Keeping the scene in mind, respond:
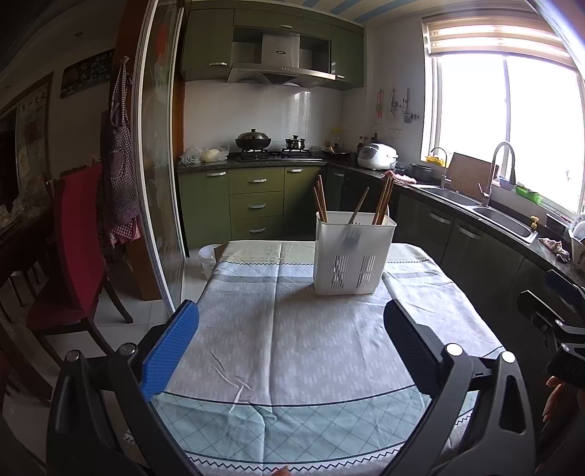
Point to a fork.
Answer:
(359, 204)

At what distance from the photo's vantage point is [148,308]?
1.240 m

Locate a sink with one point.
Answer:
[501, 216]

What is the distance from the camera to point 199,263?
176.4 centimetres

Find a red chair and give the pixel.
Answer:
(79, 238)

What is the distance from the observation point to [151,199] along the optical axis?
0.880m

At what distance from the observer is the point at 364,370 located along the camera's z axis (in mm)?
278

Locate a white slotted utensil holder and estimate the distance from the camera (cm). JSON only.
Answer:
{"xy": [353, 256], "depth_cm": 39.2}

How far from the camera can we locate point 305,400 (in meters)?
0.239

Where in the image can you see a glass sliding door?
[157, 183]

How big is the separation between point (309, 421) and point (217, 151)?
6.398 ft

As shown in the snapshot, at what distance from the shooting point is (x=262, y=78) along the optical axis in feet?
5.501

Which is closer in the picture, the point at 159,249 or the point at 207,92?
the point at 159,249

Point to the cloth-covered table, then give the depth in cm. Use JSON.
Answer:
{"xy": [300, 352], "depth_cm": 31.4}

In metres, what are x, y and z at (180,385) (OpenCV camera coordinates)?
(-0.152, 0.202, 0.237)

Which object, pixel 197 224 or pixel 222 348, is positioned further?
pixel 197 224

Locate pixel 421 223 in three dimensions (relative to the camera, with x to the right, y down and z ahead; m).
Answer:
(0.693, -0.085, 1.052)

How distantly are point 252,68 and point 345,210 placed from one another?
4.563 feet

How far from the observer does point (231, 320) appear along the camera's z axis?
365mm

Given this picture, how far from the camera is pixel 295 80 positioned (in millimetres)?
1771

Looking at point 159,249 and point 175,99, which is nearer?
point 159,249

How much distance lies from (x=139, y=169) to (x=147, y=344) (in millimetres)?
846

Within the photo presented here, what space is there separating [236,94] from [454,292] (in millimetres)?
2271
